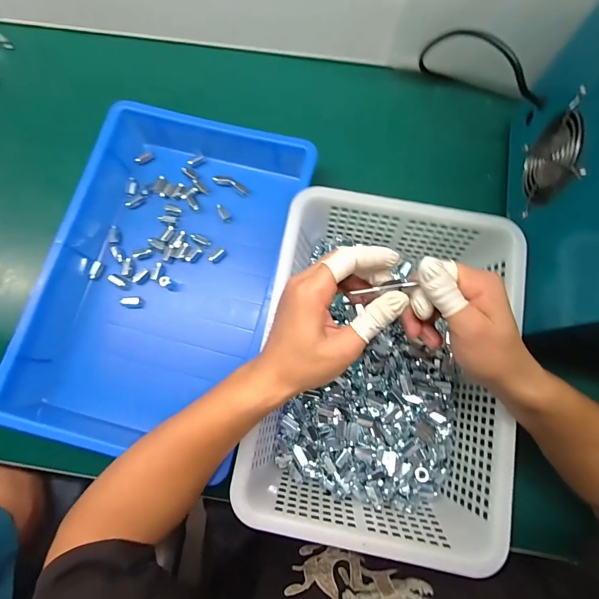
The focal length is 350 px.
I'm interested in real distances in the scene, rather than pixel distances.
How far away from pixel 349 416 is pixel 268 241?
218 mm

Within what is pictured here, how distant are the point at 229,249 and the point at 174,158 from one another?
0.477 ft

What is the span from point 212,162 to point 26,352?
29.9 cm

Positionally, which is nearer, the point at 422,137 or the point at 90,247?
the point at 90,247

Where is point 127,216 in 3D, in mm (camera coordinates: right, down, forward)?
(-213, -103, 437)

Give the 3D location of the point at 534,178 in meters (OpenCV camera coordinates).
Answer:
(0.249, -0.128, 0.373)

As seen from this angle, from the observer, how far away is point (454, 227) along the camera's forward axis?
0.364 metres

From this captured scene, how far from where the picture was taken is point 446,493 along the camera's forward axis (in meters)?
0.359

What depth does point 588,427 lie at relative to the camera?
0.272 meters

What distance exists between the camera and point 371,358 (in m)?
0.402

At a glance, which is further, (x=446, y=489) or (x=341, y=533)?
(x=446, y=489)

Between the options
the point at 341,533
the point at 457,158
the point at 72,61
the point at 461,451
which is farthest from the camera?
the point at 72,61

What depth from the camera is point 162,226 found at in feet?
1.423

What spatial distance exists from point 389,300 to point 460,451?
211mm

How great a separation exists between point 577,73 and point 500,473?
1.262 feet

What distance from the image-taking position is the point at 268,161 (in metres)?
0.433

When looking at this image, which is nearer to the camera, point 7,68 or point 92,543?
point 92,543

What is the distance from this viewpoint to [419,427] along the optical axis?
34.9cm

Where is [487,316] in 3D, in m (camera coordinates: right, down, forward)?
(0.131, 0.012, 0.245)

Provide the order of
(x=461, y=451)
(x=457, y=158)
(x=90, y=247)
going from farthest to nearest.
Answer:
(x=457, y=158) → (x=90, y=247) → (x=461, y=451)

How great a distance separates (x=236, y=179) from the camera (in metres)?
0.444

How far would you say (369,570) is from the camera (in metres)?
0.356

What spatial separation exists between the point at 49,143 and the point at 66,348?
1.105ft
